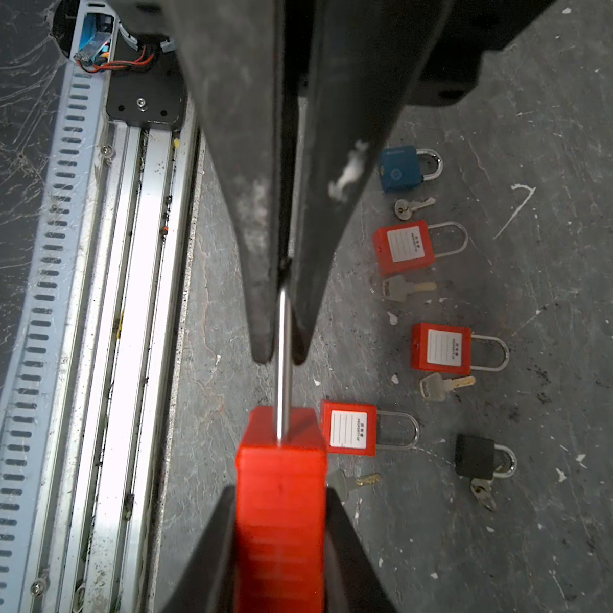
> Would turning the camera left swing it away from or toward the padlock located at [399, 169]?
away from
> If the image is covered over from the top downward, is the key located at [396, 288] hidden before the padlock?
no
